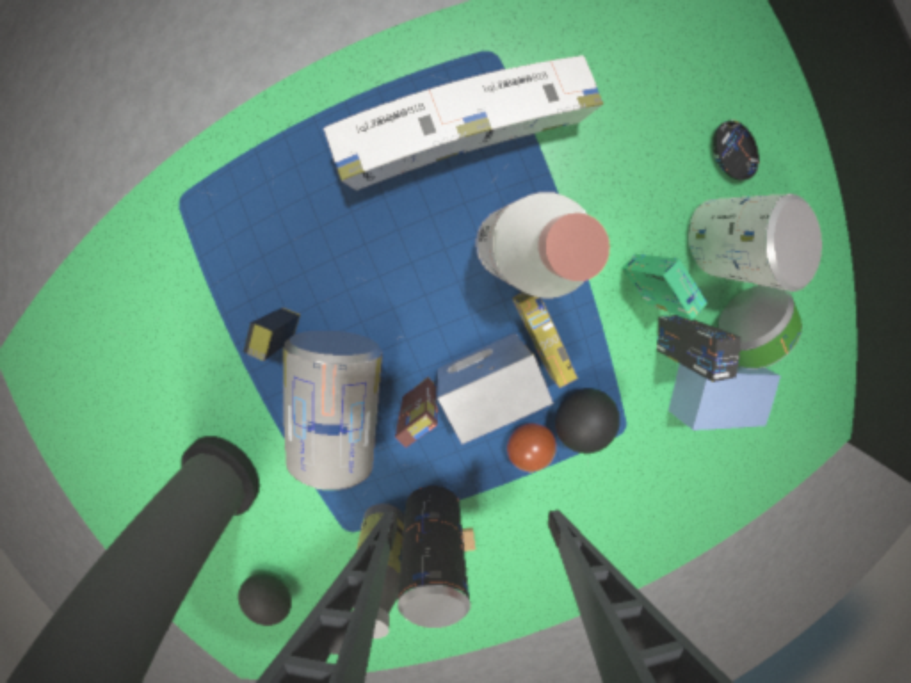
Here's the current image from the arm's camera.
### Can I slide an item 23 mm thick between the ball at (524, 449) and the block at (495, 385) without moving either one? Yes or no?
Yes.

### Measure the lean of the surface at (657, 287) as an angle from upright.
0 deg.

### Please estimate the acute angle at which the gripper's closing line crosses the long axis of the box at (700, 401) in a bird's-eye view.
4 deg.

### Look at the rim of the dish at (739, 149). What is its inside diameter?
59 mm.

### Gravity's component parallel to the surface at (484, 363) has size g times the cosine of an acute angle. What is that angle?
4 deg.

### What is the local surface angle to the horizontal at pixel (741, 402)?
0 deg.

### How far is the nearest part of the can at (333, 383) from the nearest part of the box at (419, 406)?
18 mm.

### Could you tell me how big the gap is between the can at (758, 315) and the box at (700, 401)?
6 mm.

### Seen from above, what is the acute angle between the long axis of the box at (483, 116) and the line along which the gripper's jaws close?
19 deg.

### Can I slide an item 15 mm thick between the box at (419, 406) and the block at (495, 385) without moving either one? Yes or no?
No.

